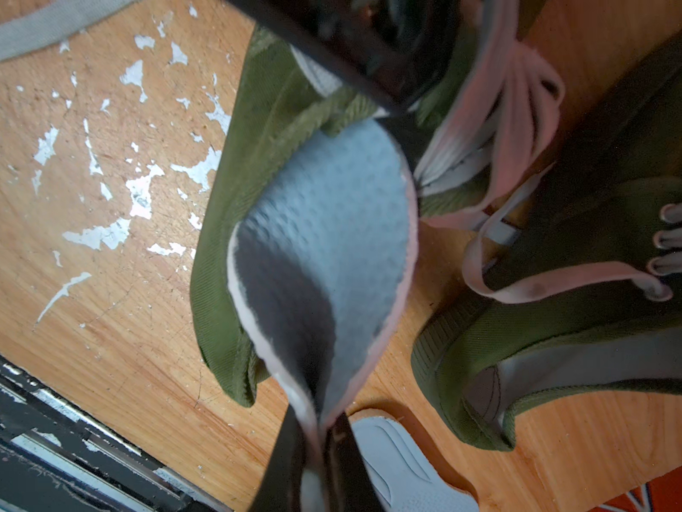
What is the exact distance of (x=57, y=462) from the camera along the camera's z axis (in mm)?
219

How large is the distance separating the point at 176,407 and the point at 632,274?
0.917 feet

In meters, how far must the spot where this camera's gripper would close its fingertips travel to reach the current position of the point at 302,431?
0.019

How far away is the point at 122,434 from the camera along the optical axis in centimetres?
21.4

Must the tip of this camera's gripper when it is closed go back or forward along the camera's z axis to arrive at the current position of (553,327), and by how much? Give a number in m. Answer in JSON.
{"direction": "forward", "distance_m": 0.057}

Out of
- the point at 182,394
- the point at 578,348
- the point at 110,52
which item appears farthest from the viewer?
the point at 182,394

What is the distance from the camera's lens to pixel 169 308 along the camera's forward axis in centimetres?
18.2

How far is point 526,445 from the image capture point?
30.5cm

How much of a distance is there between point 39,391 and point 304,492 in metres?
0.244

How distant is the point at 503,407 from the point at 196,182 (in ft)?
0.752

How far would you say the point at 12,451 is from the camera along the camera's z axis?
202 millimetres

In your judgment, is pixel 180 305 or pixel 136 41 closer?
pixel 136 41

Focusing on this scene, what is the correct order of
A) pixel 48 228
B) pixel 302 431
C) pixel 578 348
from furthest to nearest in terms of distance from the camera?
1. pixel 578 348
2. pixel 48 228
3. pixel 302 431

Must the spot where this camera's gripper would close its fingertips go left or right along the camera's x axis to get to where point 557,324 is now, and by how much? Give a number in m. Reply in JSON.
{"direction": "right", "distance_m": 0.113}

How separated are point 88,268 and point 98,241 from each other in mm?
19

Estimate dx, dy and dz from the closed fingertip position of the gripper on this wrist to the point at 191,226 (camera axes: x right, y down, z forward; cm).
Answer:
(-8.2, -6.5, 6.8)

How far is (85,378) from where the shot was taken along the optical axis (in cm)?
19.0

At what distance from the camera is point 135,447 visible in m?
0.227

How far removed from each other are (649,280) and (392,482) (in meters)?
0.256

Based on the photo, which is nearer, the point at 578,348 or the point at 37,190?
the point at 37,190

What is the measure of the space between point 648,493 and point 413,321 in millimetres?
455

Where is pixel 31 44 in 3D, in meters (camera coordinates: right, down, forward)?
(-0.144, -0.091, 0.118)

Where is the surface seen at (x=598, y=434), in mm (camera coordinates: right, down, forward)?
(256, 166, 315)

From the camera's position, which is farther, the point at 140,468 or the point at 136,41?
the point at 140,468

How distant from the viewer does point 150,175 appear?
0.489ft

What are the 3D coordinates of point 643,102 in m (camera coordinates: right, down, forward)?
(0.149, -0.071, 0.154)

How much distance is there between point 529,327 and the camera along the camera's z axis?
0.160 meters
